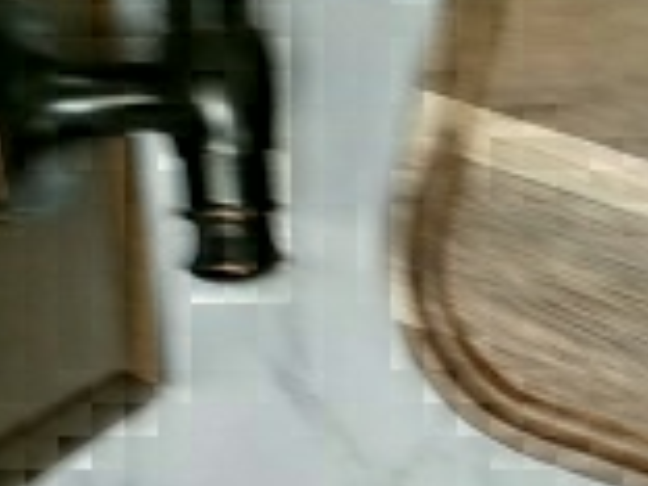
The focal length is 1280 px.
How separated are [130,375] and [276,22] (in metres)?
0.107

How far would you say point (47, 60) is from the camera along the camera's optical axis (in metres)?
0.295

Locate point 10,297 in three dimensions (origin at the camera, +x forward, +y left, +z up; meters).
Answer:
(0.300, 0.069, -0.012)

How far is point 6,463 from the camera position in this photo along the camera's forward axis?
287mm

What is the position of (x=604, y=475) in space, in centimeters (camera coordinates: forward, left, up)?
(35.2, -7.8, -6.5)

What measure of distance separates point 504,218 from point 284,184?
0.066m

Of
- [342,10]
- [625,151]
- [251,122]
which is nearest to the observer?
[251,122]

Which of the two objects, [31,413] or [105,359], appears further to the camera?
[105,359]

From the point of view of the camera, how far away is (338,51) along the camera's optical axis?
0.365 m

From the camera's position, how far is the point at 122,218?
1.203 ft

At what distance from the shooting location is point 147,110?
295mm

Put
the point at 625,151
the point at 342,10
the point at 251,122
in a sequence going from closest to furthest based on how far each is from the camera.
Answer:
the point at 251,122 → the point at 625,151 → the point at 342,10

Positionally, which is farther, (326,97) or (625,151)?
(326,97)

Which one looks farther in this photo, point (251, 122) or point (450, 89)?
point (450, 89)

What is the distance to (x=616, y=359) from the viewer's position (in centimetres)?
34.7

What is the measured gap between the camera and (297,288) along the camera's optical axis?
37.6 centimetres

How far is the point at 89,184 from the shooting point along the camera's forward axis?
1.131ft

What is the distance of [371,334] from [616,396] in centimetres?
7.3

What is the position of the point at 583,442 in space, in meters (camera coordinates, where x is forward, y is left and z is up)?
(0.352, -0.072, -0.056)

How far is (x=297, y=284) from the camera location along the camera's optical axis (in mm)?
376

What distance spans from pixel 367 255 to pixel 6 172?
0.380 feet

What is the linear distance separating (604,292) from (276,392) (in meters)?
0.102

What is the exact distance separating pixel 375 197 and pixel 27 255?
0.102 m
